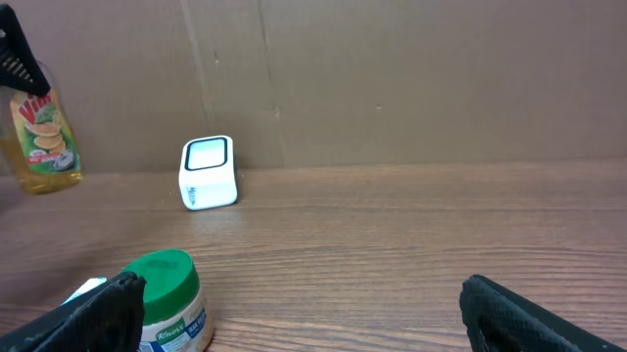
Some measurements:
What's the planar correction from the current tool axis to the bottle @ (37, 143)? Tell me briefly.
Go 28.0 centimetres left and 3.3 centimetres down.
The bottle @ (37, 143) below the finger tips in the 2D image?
No.
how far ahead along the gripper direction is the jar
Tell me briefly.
11.0 centimetres or so.
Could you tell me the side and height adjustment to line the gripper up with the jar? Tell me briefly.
It needs 11.0 centimetres left and 15.2 centimetres down.
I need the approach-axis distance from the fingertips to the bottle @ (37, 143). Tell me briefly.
Close to 23.2 centimetres.
